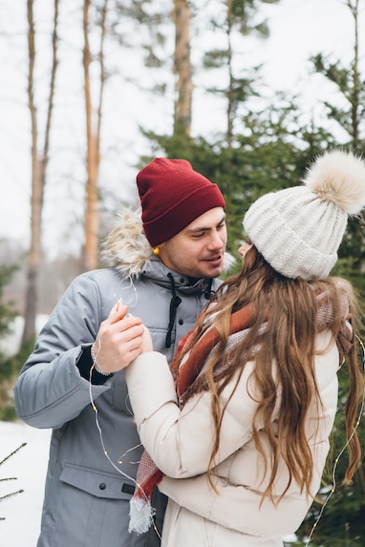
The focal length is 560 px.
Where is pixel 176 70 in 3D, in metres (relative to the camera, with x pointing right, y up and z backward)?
(-0.08, 2.74, -7.63)

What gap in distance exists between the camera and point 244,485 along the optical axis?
1.57 m

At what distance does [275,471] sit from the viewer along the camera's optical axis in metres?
1.52

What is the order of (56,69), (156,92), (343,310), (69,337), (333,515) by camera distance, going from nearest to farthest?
(343,310), (69,337), (333,515), (156,92), (56,69)

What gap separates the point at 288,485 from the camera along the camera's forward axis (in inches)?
61.2

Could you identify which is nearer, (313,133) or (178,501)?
(178,501)

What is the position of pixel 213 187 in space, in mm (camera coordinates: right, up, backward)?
(112, 311, -2047)

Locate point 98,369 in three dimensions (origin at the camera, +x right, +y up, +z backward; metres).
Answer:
(-0.25, -0.28, -1.66)

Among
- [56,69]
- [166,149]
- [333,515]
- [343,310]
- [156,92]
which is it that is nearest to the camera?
[343,310]

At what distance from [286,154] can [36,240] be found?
1101 centimetres

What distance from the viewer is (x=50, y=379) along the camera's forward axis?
1.71 metres

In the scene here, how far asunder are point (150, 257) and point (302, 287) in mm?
635

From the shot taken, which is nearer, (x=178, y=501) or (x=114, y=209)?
(x=178, y=501)

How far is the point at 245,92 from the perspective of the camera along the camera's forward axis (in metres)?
5.32

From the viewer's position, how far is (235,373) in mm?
1509

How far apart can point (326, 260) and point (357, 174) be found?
0.90 ft

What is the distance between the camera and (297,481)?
1.55 meters

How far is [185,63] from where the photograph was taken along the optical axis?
8.87 m

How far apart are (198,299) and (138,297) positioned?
9.3 inches

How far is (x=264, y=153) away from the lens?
4.09 metres

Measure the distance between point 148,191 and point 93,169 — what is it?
13.0 meters

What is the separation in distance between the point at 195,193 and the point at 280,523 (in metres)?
1.09
